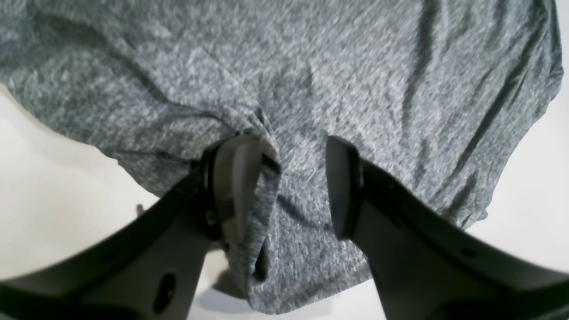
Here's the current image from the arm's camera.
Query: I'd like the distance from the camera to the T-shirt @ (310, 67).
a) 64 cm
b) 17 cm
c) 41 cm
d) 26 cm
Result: b
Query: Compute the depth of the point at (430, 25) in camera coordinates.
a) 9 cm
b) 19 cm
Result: b
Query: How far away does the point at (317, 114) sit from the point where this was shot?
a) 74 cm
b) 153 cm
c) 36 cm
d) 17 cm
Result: d
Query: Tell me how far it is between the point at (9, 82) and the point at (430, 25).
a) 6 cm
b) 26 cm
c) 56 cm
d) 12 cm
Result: b
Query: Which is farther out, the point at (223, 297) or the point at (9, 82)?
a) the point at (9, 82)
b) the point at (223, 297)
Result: b
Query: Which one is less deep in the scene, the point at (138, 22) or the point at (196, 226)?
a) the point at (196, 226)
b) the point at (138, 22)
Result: a
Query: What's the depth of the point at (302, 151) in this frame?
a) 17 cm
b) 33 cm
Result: a
